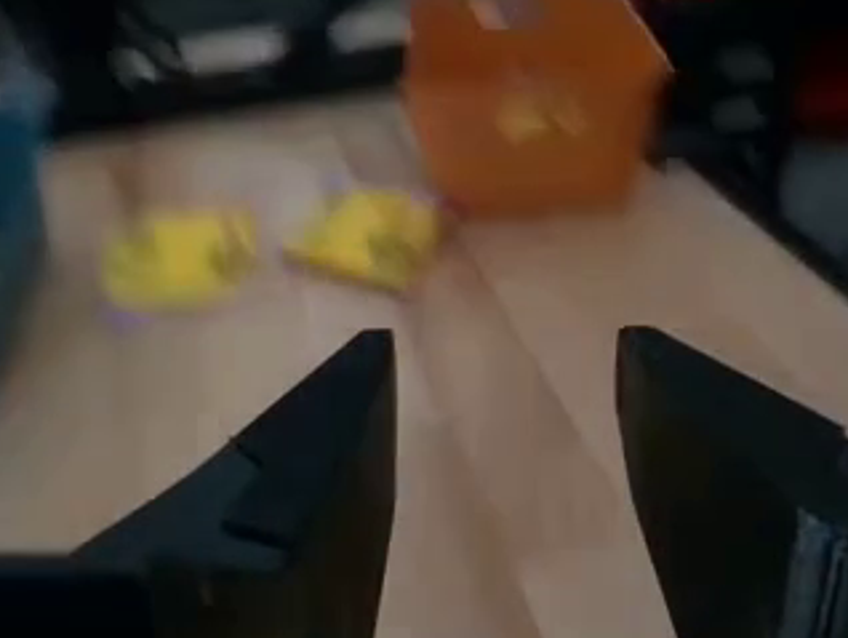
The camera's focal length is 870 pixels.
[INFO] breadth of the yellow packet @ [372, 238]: 0.07 m.
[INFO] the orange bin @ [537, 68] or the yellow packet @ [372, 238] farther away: The orange bin.
